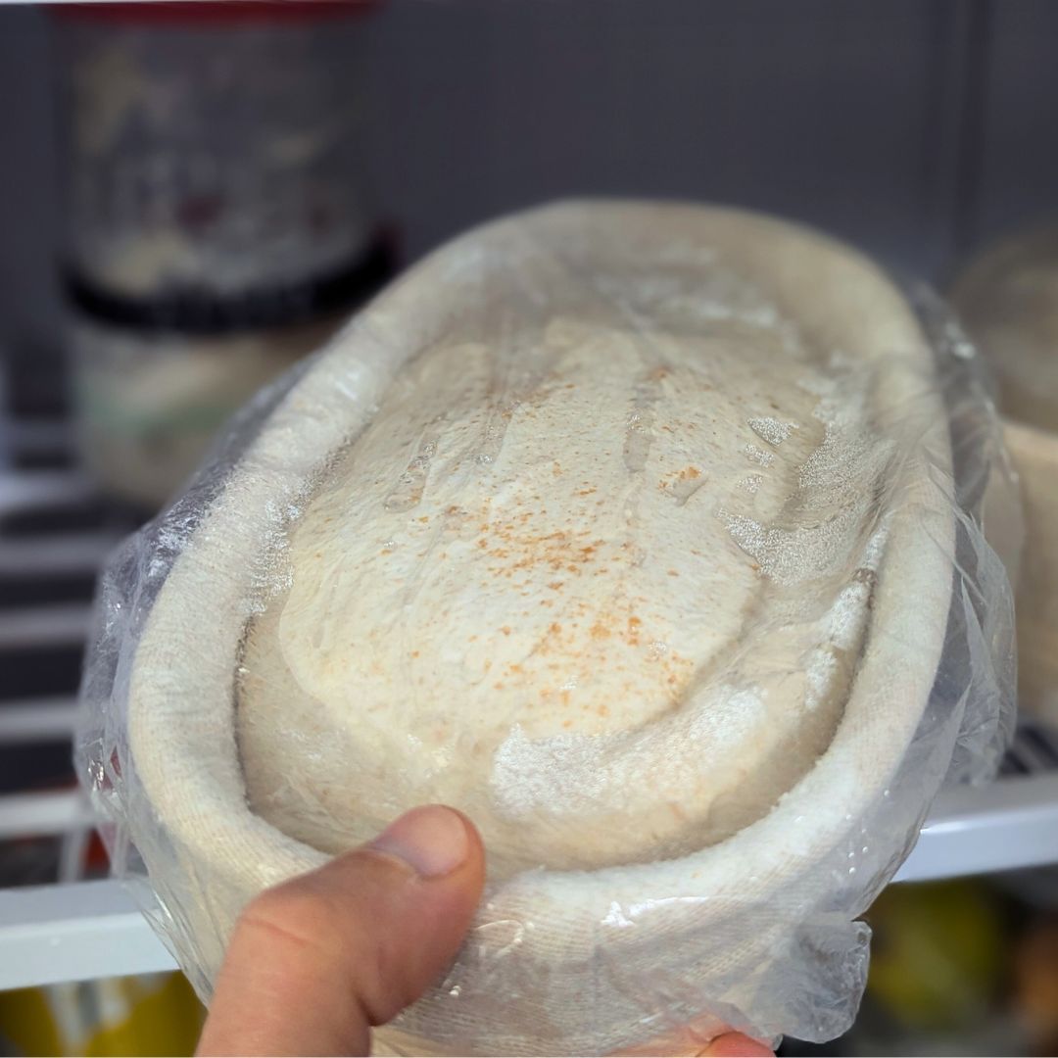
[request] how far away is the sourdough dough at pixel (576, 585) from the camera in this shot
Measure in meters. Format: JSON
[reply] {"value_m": 0.393}
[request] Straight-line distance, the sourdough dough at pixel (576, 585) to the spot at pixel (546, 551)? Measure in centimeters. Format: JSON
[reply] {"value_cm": 1.3}
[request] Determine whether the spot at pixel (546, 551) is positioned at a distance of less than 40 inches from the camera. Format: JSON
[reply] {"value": true}
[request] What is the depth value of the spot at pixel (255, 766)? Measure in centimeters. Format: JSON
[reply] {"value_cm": 39.7}
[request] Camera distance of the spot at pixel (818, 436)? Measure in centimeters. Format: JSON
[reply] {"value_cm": 46.2}
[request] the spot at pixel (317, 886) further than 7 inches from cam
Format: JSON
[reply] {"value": true}
